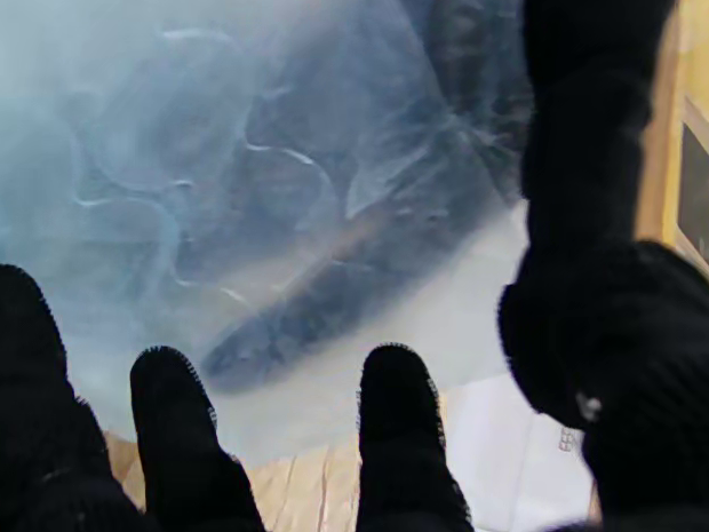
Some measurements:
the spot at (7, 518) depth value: 8 centimetres
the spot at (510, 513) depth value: 51 centimetres
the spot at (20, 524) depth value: 8 centimetres
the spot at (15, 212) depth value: 13 centimetres
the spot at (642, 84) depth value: 14 centimetres
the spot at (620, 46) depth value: 14 centimetres
